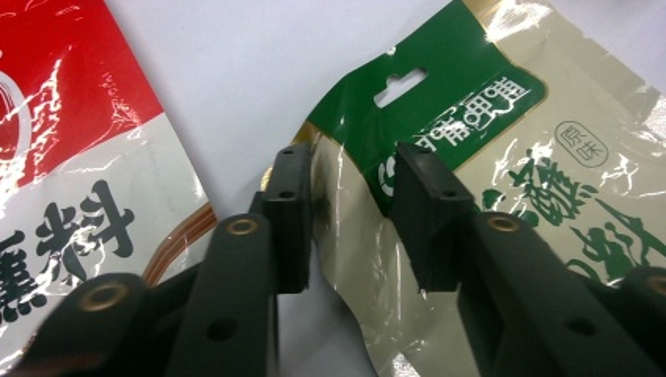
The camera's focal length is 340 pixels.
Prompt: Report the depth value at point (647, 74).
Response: The depth is 127 mm.

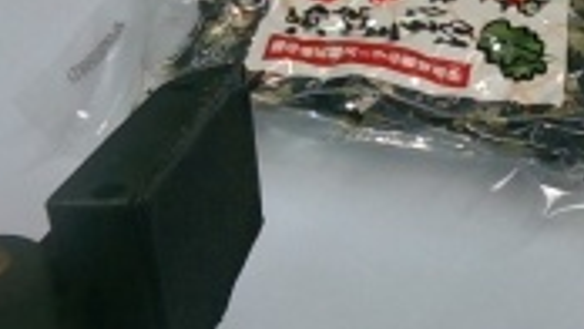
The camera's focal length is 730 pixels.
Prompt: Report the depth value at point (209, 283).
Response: The depth is 94 mm.

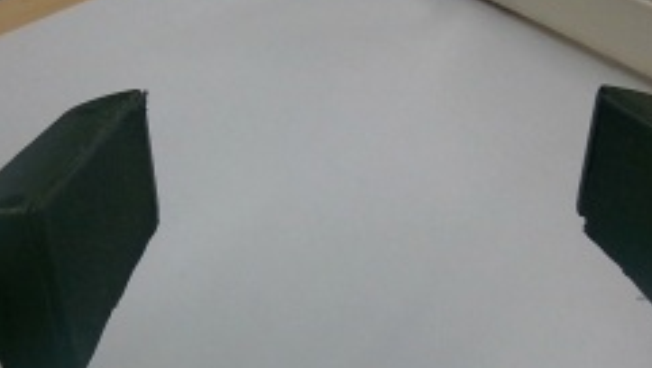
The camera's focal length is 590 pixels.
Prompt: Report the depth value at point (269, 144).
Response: The depth is 309 mm.

